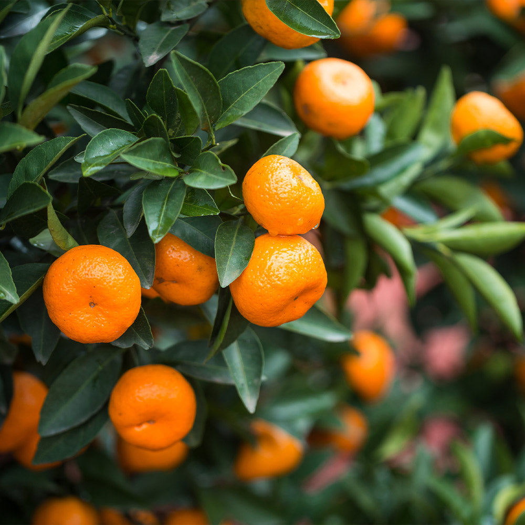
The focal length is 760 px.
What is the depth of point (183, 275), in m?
0.414
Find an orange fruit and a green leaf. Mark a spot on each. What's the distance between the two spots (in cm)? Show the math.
Orange fruit: at (92, 293), depth ≈ 38.6 cm
Green leaf: at (29, 60), depth ≈ 37.6 cm
Gap across the image ≈ 11.9 cm
Depth gap = 38.6 − 37.6 = 1.0 cm
Straight-line distance = √(gap across the image² + depth gap²) = √(11.9² + 1.0²) = 11.9 cm
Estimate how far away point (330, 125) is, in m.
0.493
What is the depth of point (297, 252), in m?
0.398
